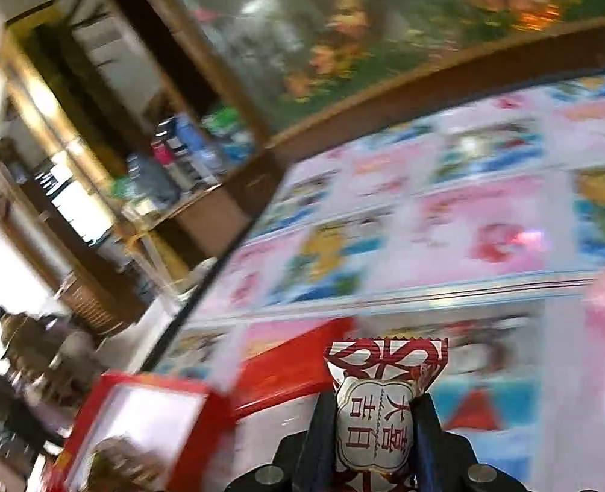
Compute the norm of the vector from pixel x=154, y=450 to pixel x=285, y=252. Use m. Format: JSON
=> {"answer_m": 0.263}
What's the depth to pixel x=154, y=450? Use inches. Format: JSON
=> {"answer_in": 11.0}
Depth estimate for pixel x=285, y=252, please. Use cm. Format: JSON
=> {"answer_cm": 44.3}
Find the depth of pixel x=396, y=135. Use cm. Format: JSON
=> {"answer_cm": 53.3}
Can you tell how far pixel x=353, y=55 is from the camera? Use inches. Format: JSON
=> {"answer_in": 47.3}
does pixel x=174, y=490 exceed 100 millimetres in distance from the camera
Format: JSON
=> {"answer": true}
